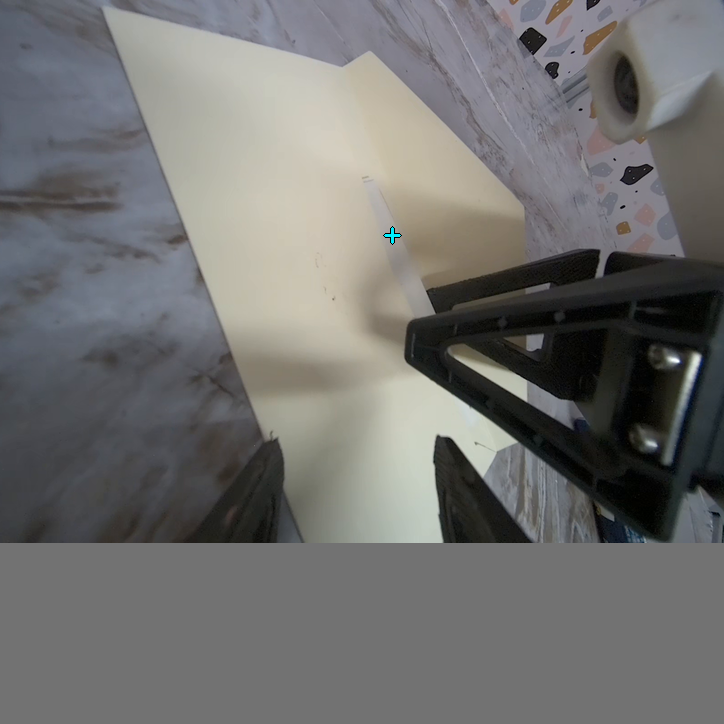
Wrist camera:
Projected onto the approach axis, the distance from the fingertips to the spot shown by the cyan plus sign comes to 3.6 inches.
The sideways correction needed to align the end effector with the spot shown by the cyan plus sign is 0.8 inches right.
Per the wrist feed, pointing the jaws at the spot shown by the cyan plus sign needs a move up.
